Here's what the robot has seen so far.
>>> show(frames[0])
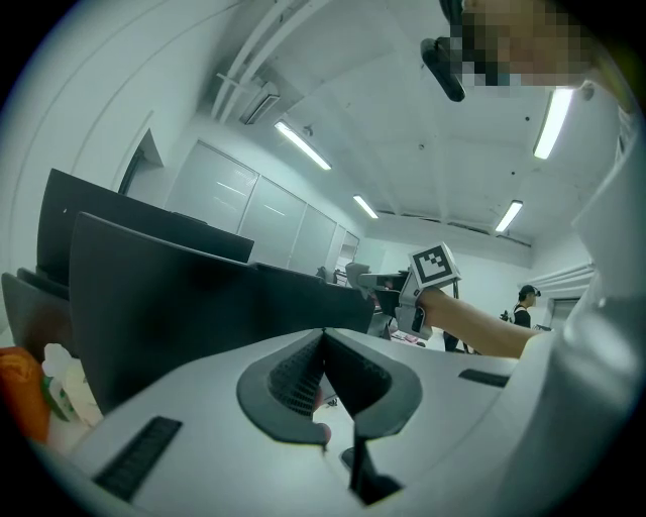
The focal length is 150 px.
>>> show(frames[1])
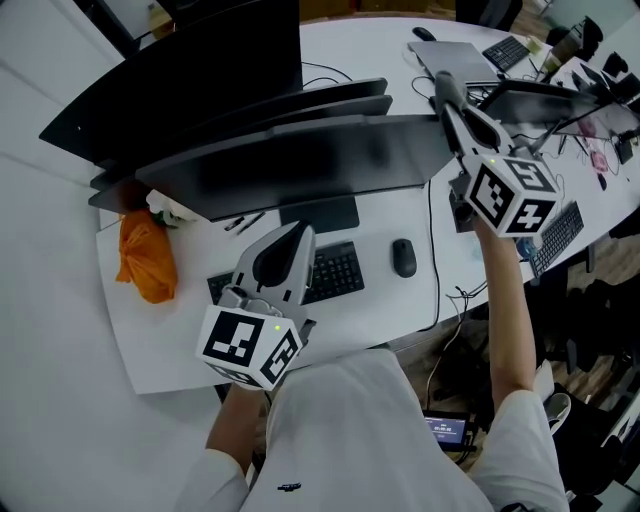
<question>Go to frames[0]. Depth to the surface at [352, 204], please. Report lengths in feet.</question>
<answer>About 14.7 feet.</answer>
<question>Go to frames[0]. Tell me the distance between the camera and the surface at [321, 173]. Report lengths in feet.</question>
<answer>About 11.1 feet.</answer>
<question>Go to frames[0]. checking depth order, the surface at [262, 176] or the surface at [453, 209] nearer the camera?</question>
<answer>The surface at [262, 176].</answer>
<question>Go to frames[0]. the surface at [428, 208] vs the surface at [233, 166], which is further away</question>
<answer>The surface at [428, 208].</answer>
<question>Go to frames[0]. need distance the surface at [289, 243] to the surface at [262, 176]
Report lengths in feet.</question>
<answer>About 4.7 feet.</answer>
